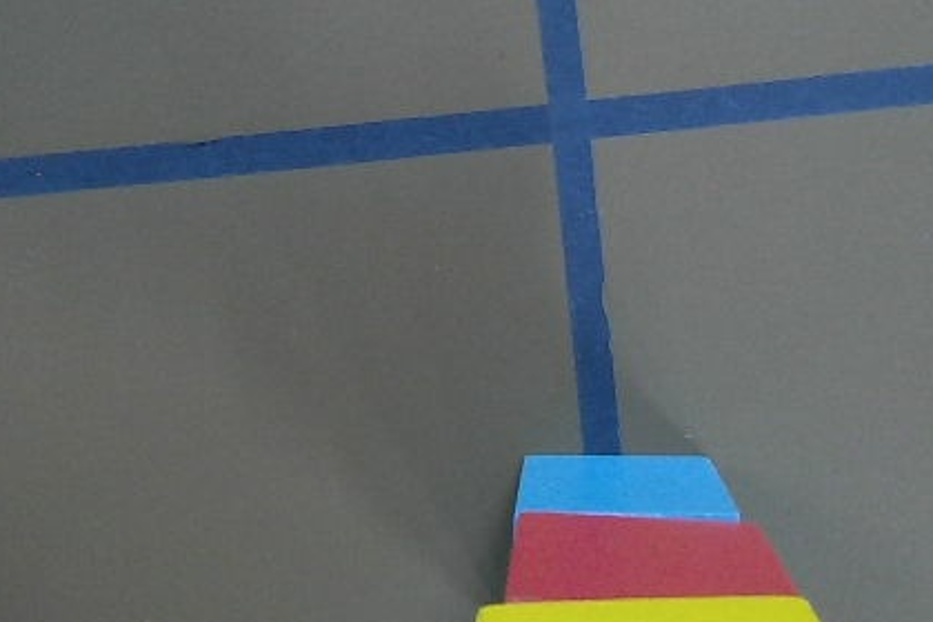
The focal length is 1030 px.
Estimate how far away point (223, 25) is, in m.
0.26
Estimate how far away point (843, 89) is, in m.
0.26
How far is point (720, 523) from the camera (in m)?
0.21
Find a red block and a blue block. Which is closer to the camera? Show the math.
Red block: at (569, 556), depth ≈ 19.2 cm
Blue block: at (629, 478), depth ≈ 24.2 cm
Comparison: 19.2 < 24.2
Answer: red block
